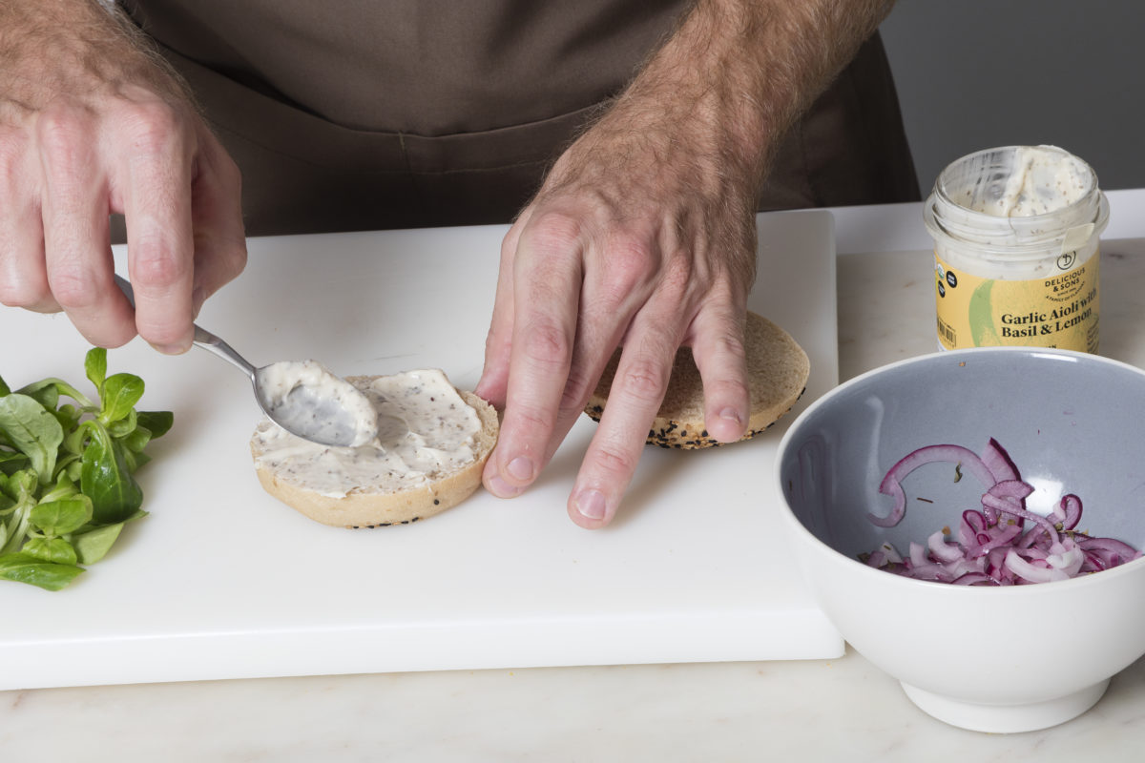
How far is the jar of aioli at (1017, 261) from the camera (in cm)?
104.8
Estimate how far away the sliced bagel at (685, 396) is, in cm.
109.9
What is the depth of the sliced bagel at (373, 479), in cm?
106.3
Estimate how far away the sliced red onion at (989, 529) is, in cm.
98.5
